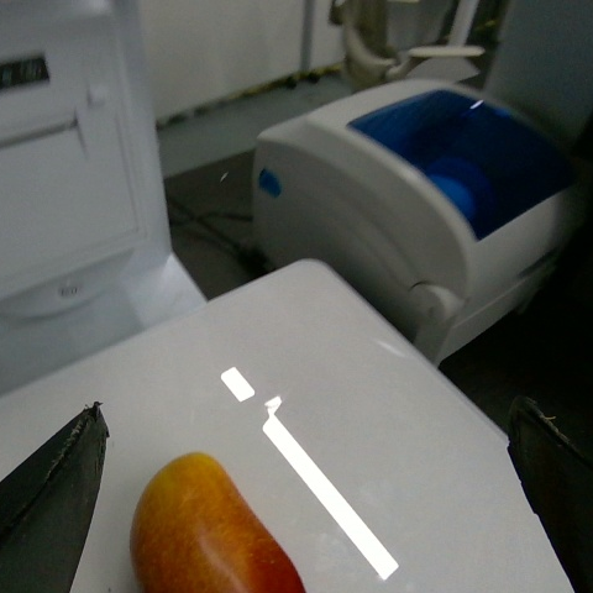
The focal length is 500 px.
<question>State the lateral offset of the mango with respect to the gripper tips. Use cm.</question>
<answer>Left by 3.3 cm</answer>
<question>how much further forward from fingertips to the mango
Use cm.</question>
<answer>5.2 cm</answer>
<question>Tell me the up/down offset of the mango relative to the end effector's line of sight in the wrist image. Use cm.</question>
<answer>Down by 11.6 cm</answer>
